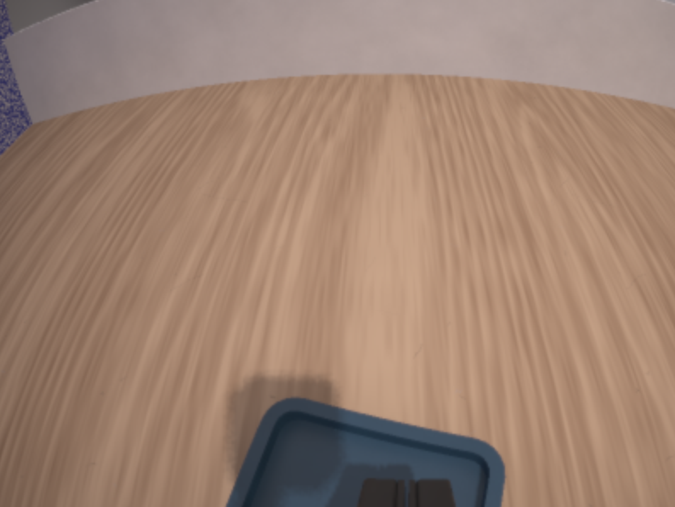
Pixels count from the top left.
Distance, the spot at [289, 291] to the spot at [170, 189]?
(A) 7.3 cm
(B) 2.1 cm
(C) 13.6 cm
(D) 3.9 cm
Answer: (C) 13.6 cm
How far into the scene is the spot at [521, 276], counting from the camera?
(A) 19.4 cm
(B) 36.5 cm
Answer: (A) 19.4 cm
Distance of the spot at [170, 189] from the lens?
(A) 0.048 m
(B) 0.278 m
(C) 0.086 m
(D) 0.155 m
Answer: (B) 0.278 m
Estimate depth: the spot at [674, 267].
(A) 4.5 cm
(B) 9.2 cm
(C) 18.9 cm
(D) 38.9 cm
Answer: (C) 18.9 cm
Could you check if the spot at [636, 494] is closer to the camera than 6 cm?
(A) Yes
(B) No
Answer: (B) No
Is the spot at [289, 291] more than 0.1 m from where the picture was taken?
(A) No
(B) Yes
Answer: (B) Yes
